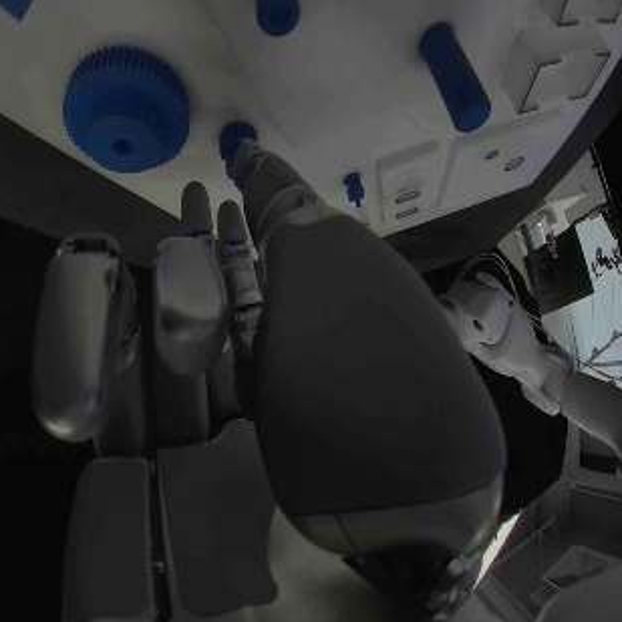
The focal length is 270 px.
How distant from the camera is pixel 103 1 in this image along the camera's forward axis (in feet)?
0.167

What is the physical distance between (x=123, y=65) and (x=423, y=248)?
49.0cm

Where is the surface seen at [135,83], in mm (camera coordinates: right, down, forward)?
(-71, -71, 77)

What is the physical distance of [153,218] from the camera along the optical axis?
19.6cm

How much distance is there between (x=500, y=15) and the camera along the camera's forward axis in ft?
0.272

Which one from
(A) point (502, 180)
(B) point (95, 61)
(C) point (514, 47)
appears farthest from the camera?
(A) point (502, 180)

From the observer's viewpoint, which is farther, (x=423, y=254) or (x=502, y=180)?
(x=423, y=254)

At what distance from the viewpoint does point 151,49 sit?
0.077 m

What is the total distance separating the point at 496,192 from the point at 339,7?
316 mm

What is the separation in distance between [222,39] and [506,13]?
5.66 inches

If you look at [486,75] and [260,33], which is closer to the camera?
[260,33]

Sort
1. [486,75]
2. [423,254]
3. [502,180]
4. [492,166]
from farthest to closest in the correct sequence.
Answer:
[423,254] > [502,180] > [492,166] > [486,75]

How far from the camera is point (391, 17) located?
0.076 m

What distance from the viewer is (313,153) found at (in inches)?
6.67

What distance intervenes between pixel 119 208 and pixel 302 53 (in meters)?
0.170

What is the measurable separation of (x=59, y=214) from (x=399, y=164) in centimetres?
27.7

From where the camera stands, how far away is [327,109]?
0.119 m

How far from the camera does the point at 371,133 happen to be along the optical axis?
0.162m

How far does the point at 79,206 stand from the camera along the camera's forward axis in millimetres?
152

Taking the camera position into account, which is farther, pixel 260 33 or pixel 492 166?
pixel 492 166

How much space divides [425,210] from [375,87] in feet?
0.681

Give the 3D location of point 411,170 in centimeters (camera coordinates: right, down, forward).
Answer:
(8.3, -8.8, 19.7)

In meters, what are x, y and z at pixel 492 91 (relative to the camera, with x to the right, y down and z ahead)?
(0.127, -0.113, 0.134)
